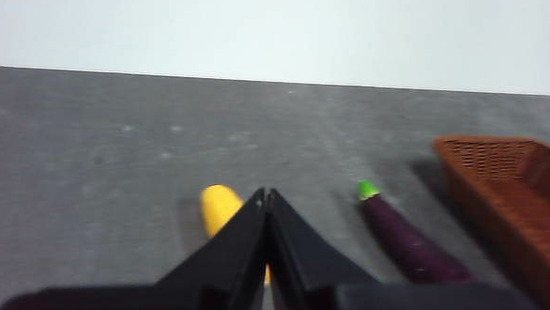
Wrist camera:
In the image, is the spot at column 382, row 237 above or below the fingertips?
below
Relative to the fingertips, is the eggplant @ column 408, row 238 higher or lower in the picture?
lower
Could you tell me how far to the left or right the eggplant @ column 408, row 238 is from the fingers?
0.140 m to the right
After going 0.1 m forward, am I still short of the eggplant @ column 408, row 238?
yes
